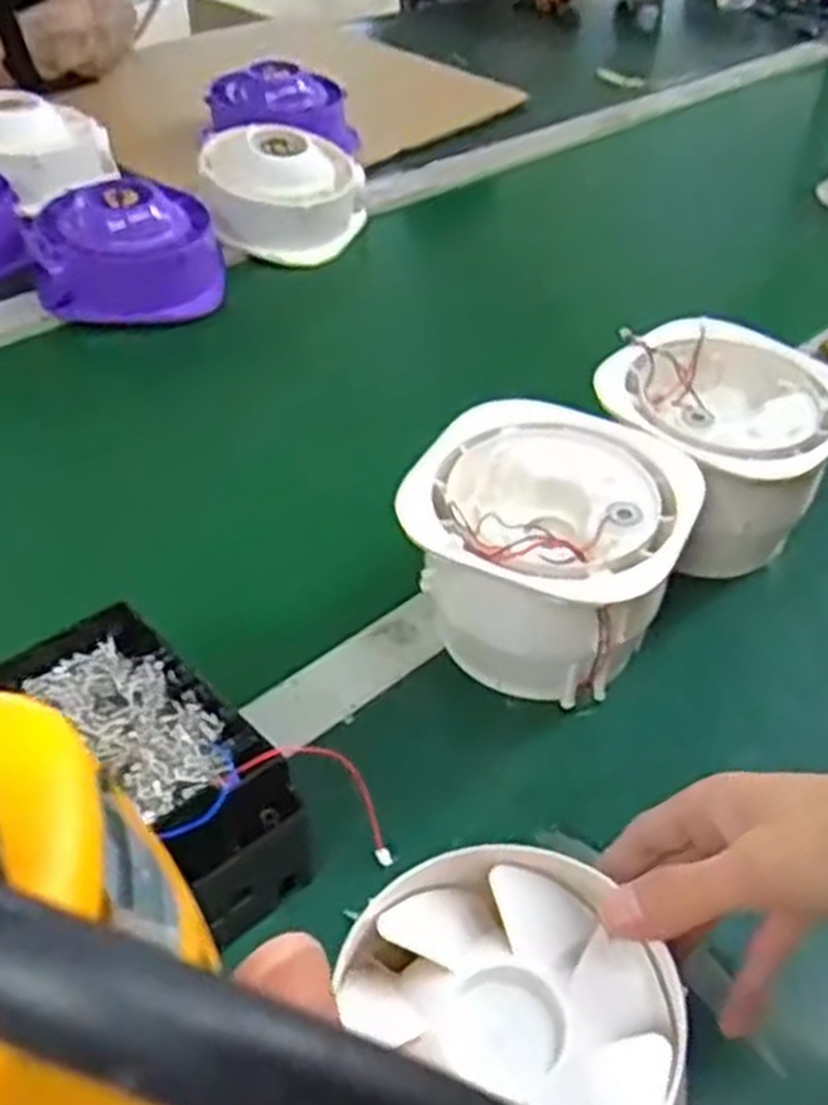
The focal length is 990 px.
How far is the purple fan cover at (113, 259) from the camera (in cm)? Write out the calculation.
Opposite edges: (29, 251), (222, 251)
Physical size ≈ 15.3 cm
Apparent size = 222 − 29 = 193 px
Depth = focal length × physical size / apparent size = 990 × 15.3 / 193 = 78.5 cm
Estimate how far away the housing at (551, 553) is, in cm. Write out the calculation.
Opposite edges: (586, 412), (473, 680)
Physical size ≈ 15.7 cm
Apparent size = √((586 − 473)² + (680 − 412)²) = 291 px
Depth = focal length × physical size / apparent size = 990 × 15.7 / 291 = 53.4 cm
